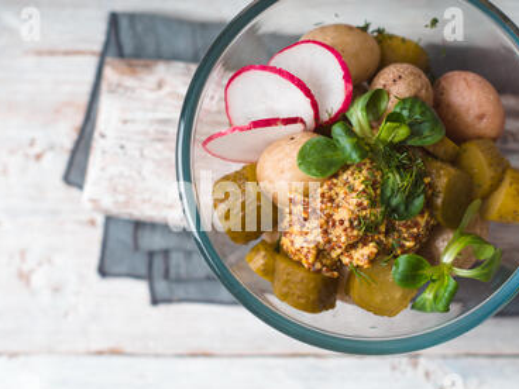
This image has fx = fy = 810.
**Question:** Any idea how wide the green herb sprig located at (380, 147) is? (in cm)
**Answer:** roughly 4.9 cm

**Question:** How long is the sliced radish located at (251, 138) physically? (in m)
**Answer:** roughly 0.045 m

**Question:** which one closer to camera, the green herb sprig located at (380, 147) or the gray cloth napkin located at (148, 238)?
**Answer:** the green herb sprig

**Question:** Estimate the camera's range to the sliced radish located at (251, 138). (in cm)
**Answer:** roughly 35.3 cm

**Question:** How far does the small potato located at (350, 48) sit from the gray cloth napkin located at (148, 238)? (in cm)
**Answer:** roughly 15.9 cm

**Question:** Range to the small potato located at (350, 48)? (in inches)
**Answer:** roughly 14.0 in

